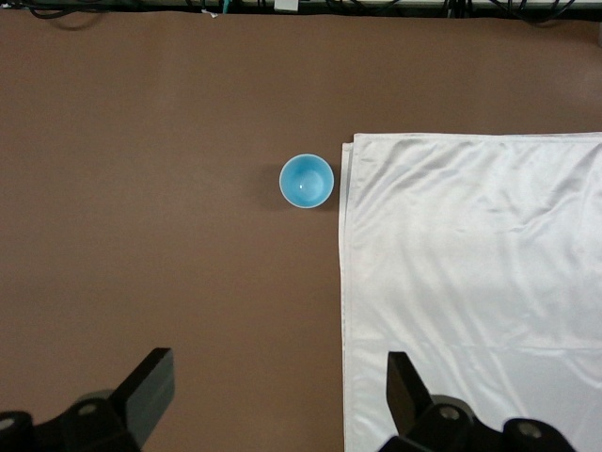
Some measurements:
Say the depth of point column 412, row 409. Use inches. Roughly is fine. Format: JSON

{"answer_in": 5}

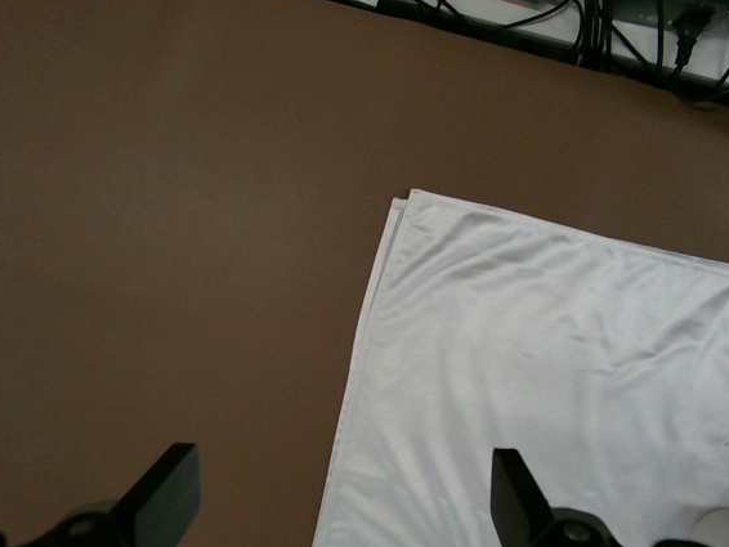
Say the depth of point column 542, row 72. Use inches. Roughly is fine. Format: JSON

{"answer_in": 23}

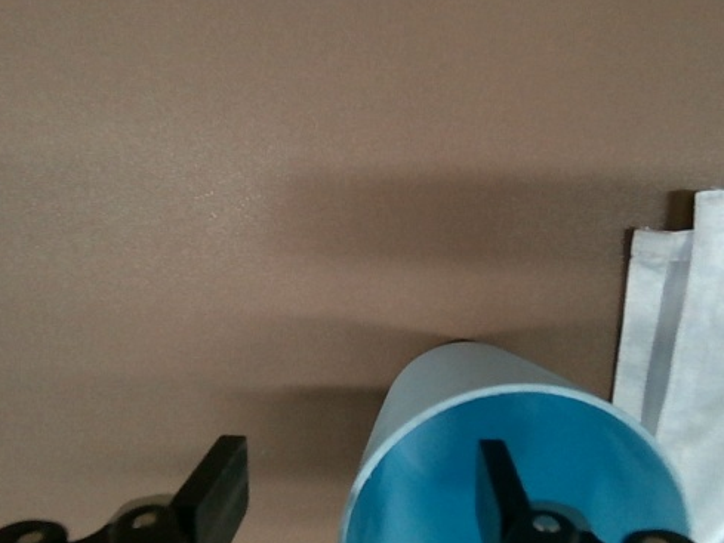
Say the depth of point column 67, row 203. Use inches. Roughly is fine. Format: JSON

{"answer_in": 8}

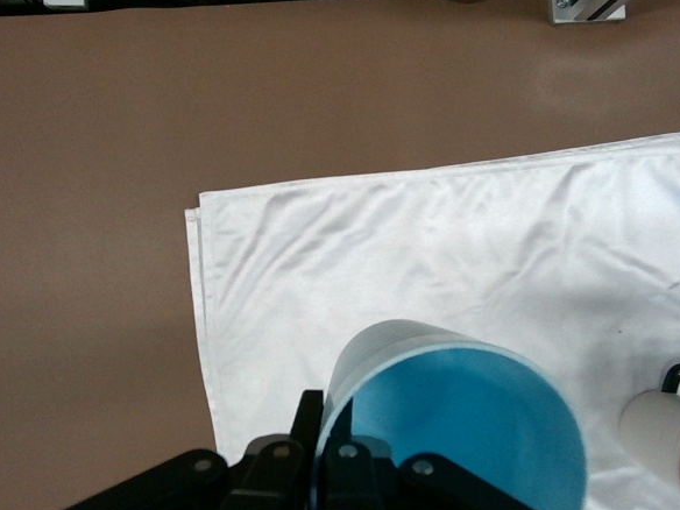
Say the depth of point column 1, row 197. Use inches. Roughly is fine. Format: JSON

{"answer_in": 18}

